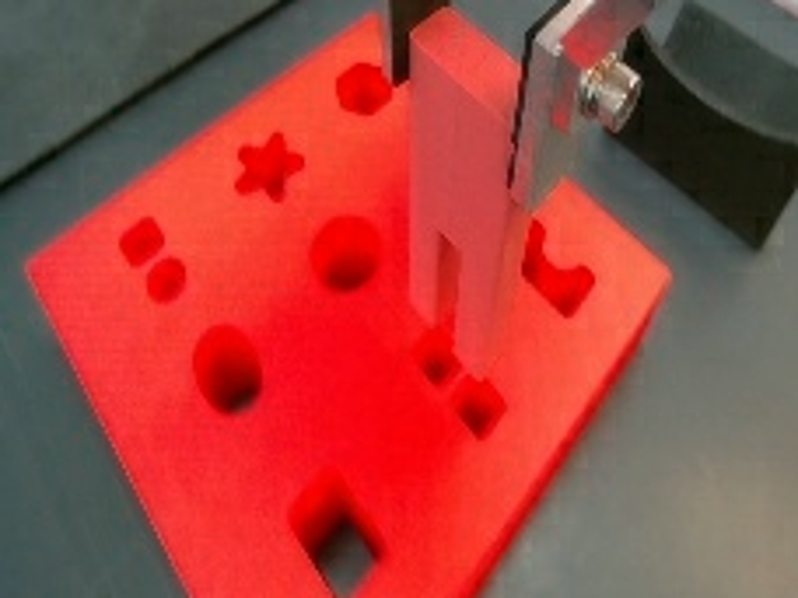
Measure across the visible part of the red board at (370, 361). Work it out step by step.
Physical span ≈ 22.9 cm
Endpoints: (204, 132), (502, 543)
Span in pixels = sqrt((502 - 204)^2 + (543 - 132)^2) = 508 px
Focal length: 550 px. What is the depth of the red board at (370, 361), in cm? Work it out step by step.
Depth = focal length * physical span / span in pixels = 550 * 22.9 / 508 = 24.8 cm
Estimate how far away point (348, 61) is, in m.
0.348
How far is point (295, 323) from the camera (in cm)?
25.7
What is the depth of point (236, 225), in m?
0.283
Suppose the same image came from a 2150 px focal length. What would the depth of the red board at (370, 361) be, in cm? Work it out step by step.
Depth = focal length * physical span / span in pixels = 2150 * 22.9 / 508 = 96.9 cm
